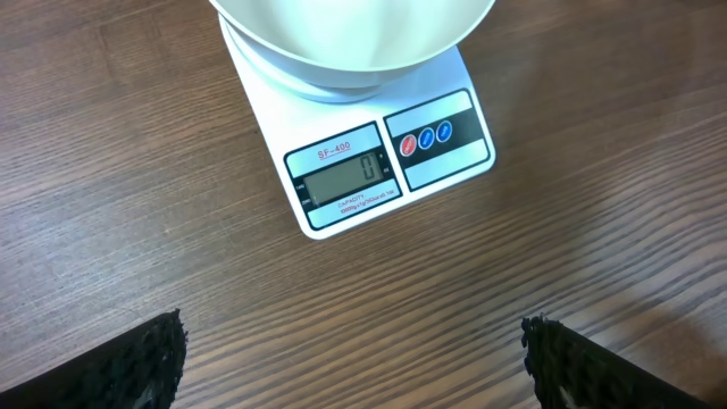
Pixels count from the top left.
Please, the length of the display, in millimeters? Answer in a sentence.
The actual length of the display is close to 50 mm.

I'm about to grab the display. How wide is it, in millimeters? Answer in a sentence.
From the image, the width of the display is estimated at 19 mm.

